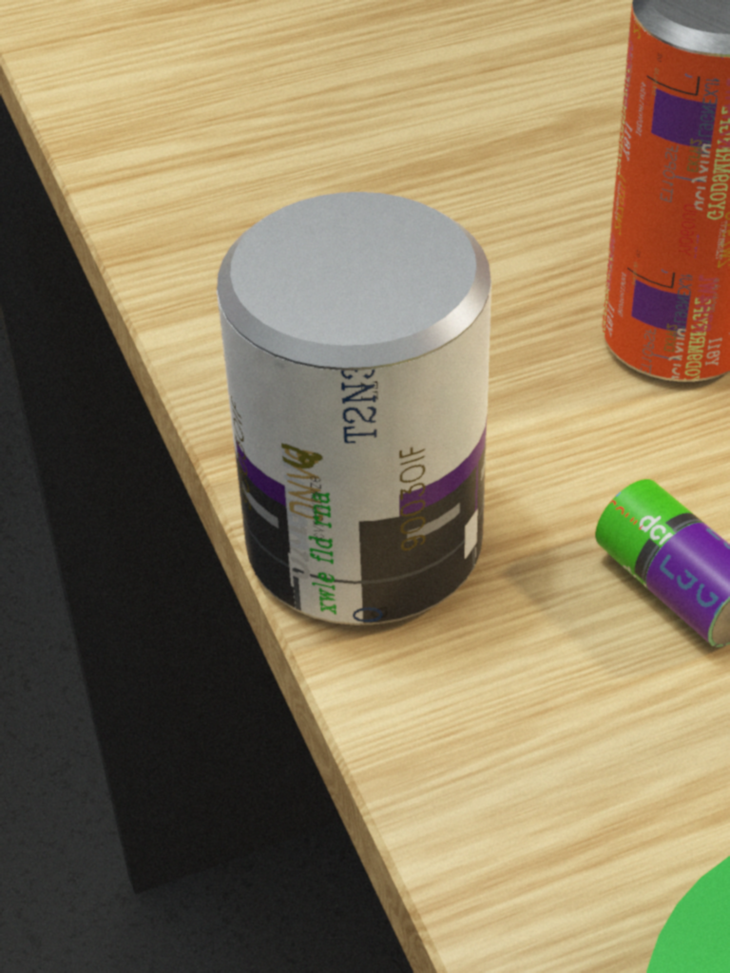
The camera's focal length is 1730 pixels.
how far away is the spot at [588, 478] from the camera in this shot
About 56.0 cm.
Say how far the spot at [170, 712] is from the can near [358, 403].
About 87.9 cm.
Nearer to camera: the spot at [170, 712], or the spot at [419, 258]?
The spot at [419, 258].
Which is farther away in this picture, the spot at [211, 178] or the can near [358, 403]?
The spot at [211, 178].
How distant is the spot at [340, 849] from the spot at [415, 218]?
About 105.9 cm.
